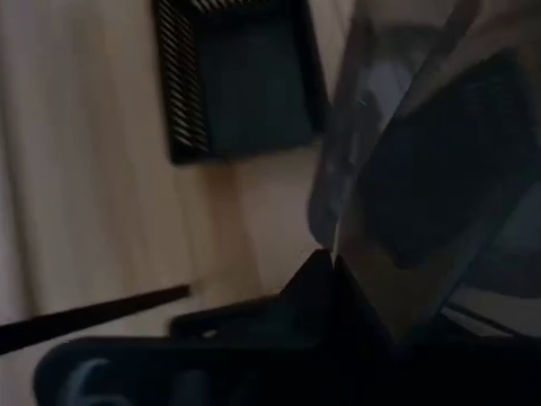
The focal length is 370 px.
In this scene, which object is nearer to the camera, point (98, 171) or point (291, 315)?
point (291, 315)

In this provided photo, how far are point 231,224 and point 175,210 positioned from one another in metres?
0.048

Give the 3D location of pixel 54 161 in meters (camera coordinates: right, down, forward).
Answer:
(-0.183, -0.035, 0.329)

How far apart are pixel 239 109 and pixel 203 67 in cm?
4.9

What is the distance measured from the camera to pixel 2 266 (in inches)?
12.94

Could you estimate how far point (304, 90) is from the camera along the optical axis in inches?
11.34

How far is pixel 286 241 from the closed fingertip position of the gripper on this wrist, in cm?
17.1

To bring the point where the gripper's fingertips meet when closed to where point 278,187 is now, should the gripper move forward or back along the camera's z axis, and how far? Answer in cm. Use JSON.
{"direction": "forward", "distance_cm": 17.7}

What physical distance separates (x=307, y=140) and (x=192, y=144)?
0.086 metres

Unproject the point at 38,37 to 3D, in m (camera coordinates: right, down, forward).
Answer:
(-0.206, -0.148, 0.347)

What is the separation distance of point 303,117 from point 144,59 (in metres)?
0.148

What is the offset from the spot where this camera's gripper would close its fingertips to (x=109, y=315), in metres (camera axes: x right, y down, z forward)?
(-0.106, 0.040, 0.095)

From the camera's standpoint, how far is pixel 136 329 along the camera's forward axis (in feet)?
0.975

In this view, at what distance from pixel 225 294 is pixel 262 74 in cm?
17.7

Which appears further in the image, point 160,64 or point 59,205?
point 59,205

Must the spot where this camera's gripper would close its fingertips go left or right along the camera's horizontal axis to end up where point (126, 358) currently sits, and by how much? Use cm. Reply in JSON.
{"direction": "left", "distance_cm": 3.4}

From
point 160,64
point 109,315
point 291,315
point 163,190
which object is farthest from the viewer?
point 163,190

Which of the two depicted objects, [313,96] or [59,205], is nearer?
[313,96]

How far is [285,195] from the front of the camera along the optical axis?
0.283m

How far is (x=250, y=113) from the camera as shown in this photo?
29.7cm

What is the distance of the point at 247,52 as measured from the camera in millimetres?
303

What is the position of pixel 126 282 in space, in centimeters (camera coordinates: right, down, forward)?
(-11.4, 6.4, 30.3)

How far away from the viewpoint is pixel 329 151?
278 millimetres

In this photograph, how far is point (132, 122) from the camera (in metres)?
0.318

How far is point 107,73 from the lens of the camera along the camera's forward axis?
32.8 cm

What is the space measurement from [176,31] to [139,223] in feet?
0.506

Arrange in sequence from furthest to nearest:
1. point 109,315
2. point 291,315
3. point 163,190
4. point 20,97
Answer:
1. point 20,97
2. point 163,190
3. point 109,315
4. point 291,315
